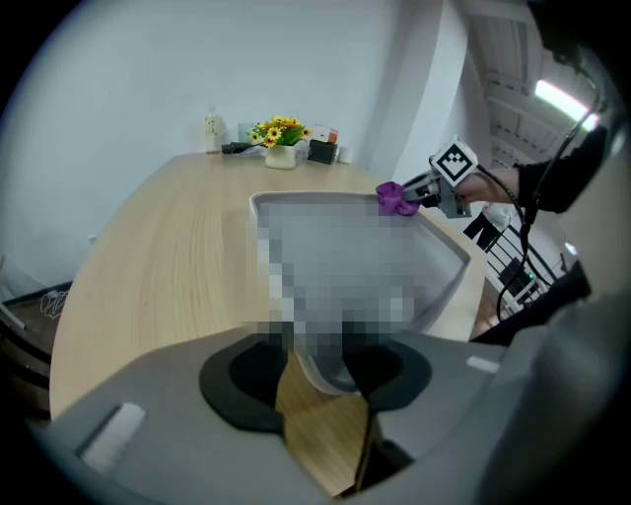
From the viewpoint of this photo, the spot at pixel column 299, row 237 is 165 millimetres away.
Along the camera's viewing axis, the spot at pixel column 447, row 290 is 155 millimetres out.
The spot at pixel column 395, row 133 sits 850 millimetres from the camera.
